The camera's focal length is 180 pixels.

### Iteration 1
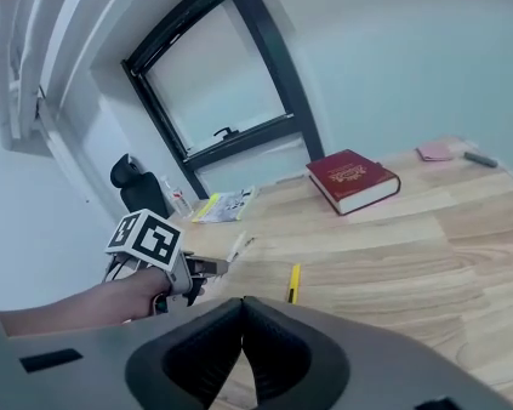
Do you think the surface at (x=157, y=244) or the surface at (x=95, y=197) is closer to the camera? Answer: The surface at (x=157, y=244)
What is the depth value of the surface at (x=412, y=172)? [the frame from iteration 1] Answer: 0.436 metres
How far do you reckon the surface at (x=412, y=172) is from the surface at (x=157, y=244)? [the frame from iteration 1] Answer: 0.635 metres

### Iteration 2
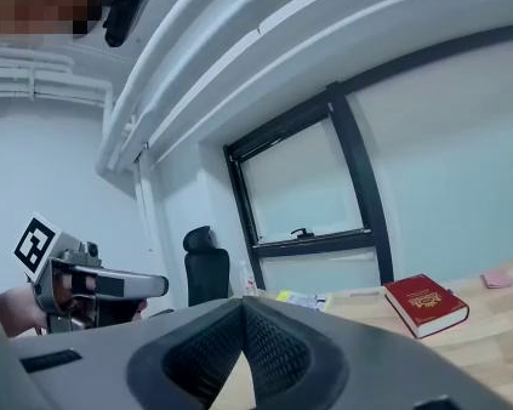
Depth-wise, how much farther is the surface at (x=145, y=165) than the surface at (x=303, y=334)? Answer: 1.455 metres
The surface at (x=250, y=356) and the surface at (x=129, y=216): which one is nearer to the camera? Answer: The surface at (x=250, y=356)
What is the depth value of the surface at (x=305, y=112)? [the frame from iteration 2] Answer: 1.079 metres
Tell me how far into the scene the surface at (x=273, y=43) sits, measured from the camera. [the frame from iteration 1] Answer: 0.681 metres
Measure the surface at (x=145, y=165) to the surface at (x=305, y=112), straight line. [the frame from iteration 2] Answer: 1.444 metres
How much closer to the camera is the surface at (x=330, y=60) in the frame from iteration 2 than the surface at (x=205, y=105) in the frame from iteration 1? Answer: 0.317 metres
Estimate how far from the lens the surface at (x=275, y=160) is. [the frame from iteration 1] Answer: 1.137 metres
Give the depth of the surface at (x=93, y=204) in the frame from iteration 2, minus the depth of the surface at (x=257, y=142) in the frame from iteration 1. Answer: 0.286 metres
